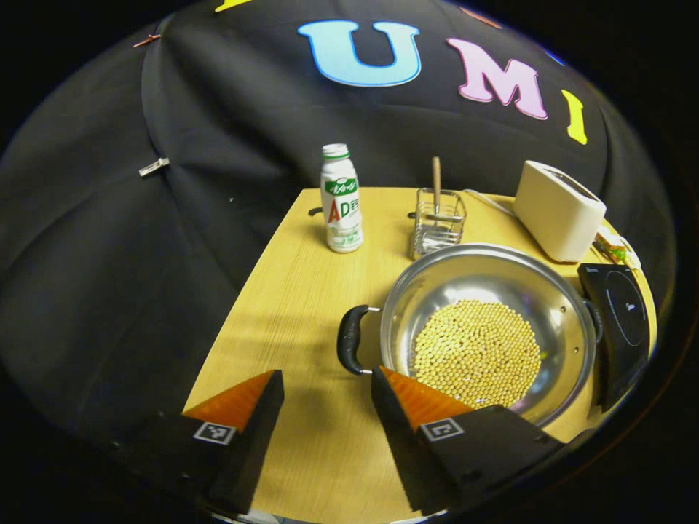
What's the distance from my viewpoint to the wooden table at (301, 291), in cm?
Roughly 32.9 centimeters from the viewpoint.
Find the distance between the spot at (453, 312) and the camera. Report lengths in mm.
It's 300 millimeters away.
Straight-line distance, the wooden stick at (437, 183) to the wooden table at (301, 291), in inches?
About 12.1 inches, straight-line.
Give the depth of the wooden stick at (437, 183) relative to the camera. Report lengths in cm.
Looks like 36.7 centimeters.
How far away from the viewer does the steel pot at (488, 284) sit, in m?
Its depth is about 0.310 meters.
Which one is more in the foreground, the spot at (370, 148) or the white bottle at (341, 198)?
The white bottle at (341, 198) is nearer.
